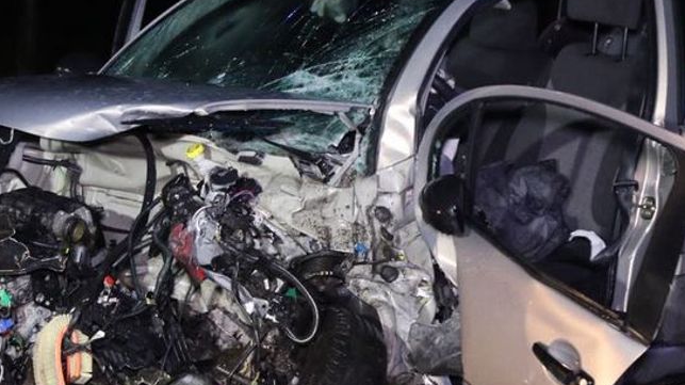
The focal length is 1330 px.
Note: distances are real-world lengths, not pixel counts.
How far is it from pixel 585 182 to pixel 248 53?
4.80ft

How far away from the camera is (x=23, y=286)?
4472mm

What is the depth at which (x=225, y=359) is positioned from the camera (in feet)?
14.9

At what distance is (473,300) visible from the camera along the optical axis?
4159 mm

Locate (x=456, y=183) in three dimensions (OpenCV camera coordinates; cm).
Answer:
(37, -3, 428)

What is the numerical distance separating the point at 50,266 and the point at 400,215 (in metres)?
1.18

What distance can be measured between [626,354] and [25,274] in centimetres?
198

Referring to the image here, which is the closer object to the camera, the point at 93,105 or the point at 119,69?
the point at 93,105

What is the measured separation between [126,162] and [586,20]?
6.15 ft

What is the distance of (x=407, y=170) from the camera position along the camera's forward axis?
177 inches

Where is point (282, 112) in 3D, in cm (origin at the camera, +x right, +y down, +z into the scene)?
(-22, -29, 482)

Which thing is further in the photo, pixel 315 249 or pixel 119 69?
pixel 119 69

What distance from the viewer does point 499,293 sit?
161 inches

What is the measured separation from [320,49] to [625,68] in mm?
1191

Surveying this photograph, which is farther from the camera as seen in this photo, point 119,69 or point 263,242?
point 119,69

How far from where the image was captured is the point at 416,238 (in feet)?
14.6

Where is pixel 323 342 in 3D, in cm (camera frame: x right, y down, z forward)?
(-6, 49, 432)

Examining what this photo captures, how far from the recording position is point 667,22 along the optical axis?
482 centimetres

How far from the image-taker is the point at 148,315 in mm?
4518

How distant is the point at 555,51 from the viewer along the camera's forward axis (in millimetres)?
5903

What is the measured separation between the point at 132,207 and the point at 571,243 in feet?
5.39
